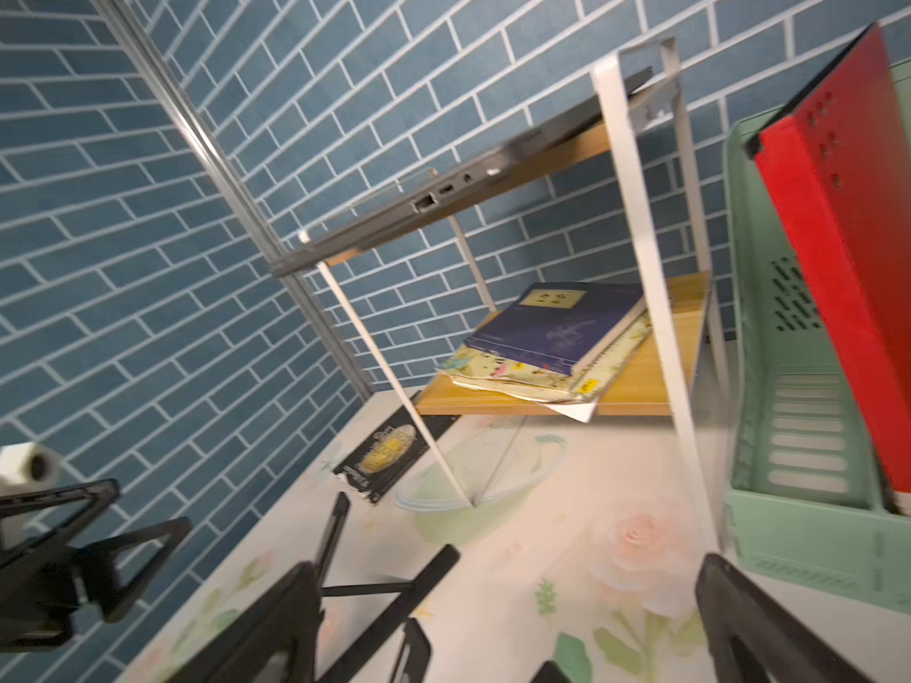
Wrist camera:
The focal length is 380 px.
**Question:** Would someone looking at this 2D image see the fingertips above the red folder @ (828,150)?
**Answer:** No.

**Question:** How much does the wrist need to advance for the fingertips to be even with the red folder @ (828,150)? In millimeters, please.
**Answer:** I'd say 150 mm.

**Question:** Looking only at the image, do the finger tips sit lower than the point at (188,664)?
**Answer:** No.

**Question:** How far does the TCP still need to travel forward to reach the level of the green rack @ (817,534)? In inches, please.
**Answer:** Around 4.8 in forward.

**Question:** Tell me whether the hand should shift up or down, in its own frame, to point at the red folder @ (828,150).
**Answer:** The gripper should go up.

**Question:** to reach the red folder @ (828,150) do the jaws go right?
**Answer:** yes

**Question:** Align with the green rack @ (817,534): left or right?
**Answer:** From what I can see, right.

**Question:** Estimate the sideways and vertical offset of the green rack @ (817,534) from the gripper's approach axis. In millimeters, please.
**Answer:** Shift 217 mm right and 133 mm down.

